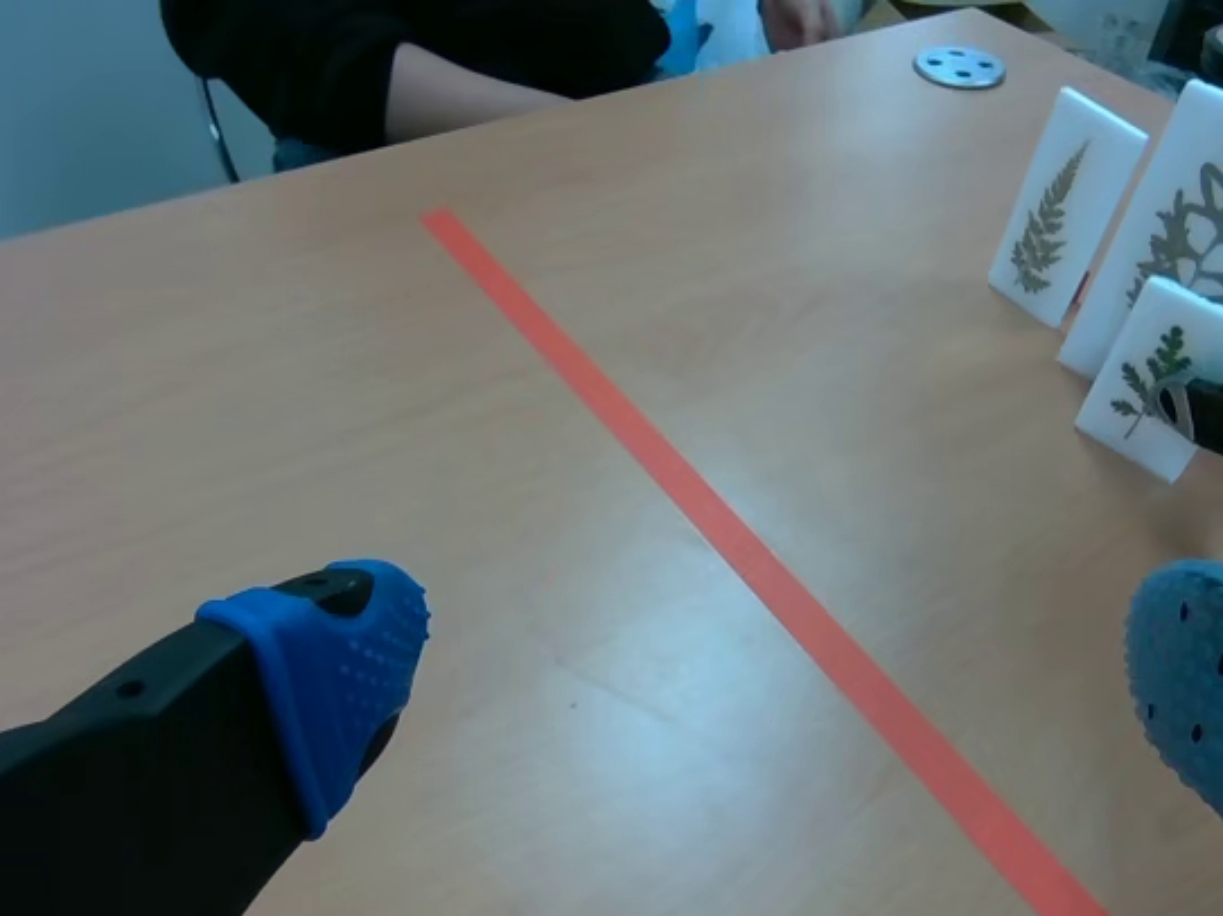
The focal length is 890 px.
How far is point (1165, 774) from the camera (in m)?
0.334
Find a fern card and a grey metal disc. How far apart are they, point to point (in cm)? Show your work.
Fern card: at (1059, 208), depth ≈ 48.2 cm
Grey metal disc: at (960, 64), depth ≈ 74.1 cm
Difference in the image plane ≈ 22.7 cm
Depth difference = 74.1 − 48.2 = 25.9 cm
Distance = √(difference in the image plane² + depth difference²) = √(22.7² + 25.9²) = 34.4 cm
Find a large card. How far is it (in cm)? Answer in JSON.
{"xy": [1217, 215], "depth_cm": 39.9}
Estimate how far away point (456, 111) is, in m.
0.764
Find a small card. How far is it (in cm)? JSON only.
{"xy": [1149, 373], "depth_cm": 41.3}
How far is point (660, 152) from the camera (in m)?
0.616
